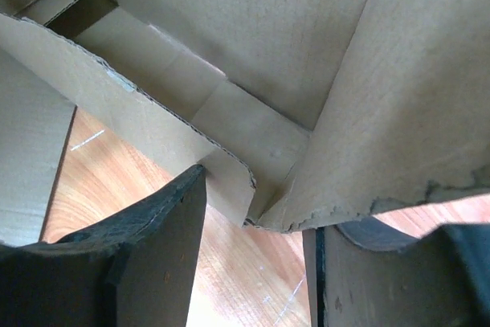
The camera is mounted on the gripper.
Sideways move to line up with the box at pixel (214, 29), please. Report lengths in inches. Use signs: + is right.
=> -0.8
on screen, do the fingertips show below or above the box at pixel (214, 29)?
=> below
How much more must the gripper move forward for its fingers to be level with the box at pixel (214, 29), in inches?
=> 2.7
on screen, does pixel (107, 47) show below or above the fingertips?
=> above
